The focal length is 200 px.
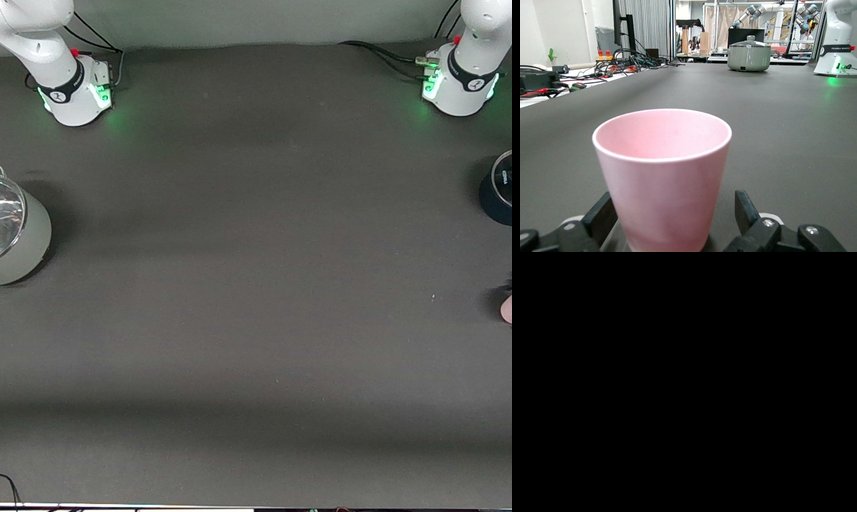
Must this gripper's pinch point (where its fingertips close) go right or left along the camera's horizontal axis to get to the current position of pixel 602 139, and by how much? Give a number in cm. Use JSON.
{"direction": "left", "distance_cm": 4.0}

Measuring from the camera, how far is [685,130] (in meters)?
0.141

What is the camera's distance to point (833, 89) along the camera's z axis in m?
0.685

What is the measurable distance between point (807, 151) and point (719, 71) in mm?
950

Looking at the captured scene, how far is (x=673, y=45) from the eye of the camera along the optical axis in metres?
1.770

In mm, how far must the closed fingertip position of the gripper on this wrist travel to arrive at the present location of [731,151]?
121

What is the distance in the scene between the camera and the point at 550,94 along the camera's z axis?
0.546m

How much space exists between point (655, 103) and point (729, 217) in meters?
0.367

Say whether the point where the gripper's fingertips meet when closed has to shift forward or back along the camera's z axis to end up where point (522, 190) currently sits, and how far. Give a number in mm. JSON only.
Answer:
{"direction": "forward", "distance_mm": 22}

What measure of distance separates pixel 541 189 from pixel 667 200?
164 millimetres

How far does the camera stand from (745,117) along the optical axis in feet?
1.291

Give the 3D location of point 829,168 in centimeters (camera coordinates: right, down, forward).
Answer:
(15.7, 4.5, 22.7)

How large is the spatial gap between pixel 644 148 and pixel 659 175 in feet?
0.216

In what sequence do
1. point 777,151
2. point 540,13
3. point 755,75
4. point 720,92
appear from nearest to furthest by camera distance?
1. point 777,151
2. point 720,92
3. point 755,75
4. point 540,13

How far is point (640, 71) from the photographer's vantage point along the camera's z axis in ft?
3.830

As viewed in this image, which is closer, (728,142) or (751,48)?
(728,142)

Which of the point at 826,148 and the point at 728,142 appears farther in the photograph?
the point at 826,148

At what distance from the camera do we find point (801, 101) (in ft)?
1.693

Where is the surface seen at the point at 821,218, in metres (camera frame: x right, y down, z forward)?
(0.103, 0.071, 0.159)

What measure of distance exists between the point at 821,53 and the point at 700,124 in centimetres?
119.3

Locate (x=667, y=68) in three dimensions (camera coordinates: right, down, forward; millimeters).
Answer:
(-141, -373, 1281)

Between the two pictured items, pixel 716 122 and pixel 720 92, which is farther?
pixel 720 92

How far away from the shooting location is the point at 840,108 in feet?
1.510

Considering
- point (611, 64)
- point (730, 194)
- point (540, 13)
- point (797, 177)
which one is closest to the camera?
point (730, 194)

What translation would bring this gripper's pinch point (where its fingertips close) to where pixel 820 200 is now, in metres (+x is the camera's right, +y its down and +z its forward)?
(0.125, 0.002, 0.013)

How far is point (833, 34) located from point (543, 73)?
1208 millimetres

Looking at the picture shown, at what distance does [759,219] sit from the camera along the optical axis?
0.370ft
